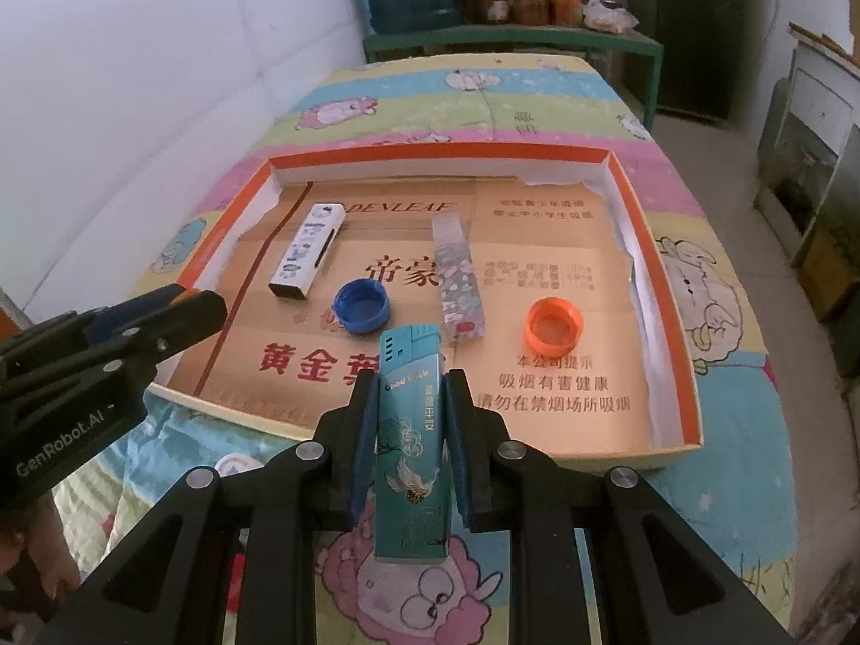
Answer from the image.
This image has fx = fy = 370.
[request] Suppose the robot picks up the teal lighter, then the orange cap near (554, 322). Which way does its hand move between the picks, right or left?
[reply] right
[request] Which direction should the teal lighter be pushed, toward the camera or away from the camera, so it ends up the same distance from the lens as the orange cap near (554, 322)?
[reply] away from the camera
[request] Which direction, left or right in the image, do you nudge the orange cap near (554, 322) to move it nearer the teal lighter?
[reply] left
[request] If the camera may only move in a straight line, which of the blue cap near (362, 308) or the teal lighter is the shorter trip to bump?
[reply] the teal lighter
